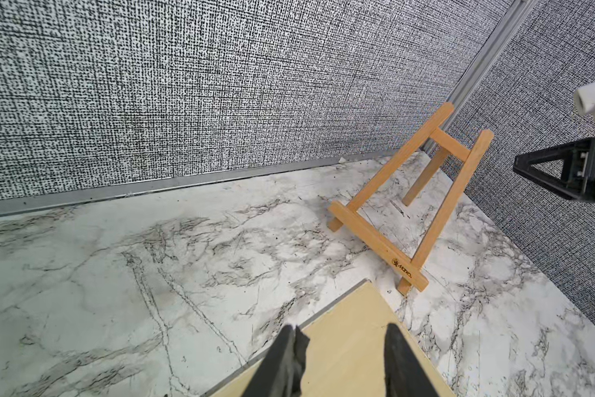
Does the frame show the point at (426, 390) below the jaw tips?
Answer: yes
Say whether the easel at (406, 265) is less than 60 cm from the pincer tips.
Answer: yes
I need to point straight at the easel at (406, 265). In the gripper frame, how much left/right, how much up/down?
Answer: right 11.1 cm; down 20.7 cm
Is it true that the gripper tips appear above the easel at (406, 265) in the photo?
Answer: no
